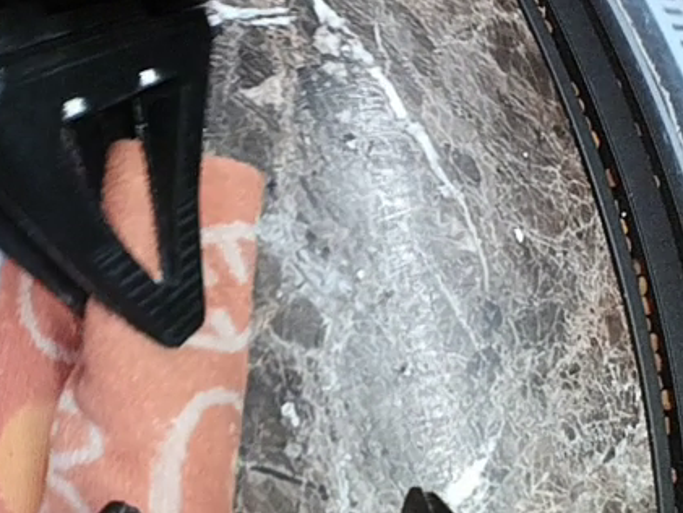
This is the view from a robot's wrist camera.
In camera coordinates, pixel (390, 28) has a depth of 215 mm.
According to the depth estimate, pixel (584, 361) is 196 mm from the camera.
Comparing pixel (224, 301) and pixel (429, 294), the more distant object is pixel (429, 294).
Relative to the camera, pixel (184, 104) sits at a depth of 123 mm.
